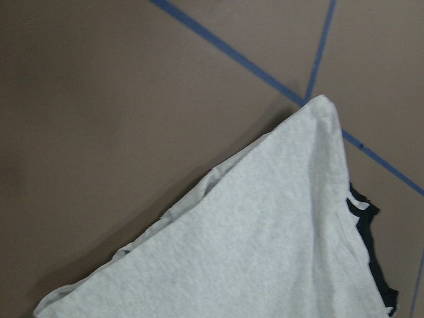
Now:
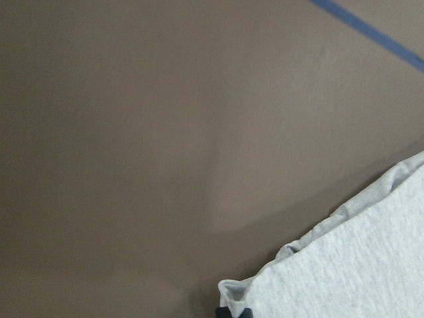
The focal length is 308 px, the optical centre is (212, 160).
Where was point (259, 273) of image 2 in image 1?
[94, 274]
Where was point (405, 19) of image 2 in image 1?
[201, 74]
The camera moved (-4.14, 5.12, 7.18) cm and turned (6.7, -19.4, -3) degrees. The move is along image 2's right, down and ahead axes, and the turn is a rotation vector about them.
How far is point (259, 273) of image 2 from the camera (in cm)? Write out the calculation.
In image 1: (94, 274)
Lens distortion: small
Without the rotation = (94, 274) rotated by (-6.7, 19.4, 3) degrees = (194, 304)
Shift in x = 194 − 259 = -65 px
Pixels from centre = 194 − 212 = -18 px
Depth = (focal length × move right − pixels from centre × move ahead) ÷ shift = (308 × (-4.14) − (-18) × 7.18) ÷ (-65) = (-1275.12 − (-129.24)) ÷ (-65) = -1145.88 ÷ (-65) = 17.6 cm
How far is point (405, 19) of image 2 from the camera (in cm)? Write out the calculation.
In image 1: (201, 74)
Lens distortion: small
Without the rotation = (201, 74) rotated by (-6.7, 19.4, 3) degrees = (311, 111)
Shift in x = 311 − 405 = -94 px
Pixels from centre = 311 − 212 = 99 px
Depth = (focal length × move right − pixels from centre × move ahead) ÷ shift = (308 × (-4.14) − 99 × 7.18) ÷ (-94) = (-1275.12 − 710.82) ÷ (-94) = -1985.94 ÷ (-94) = 21.1 cm
